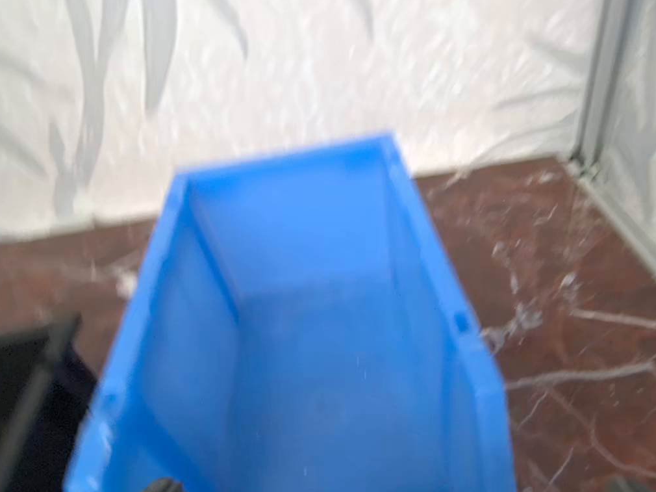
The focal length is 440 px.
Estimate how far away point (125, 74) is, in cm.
42.8
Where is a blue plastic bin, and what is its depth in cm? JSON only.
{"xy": [301, 384], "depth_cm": 29.8}
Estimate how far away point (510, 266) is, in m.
0.37
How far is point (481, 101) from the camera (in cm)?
49.4
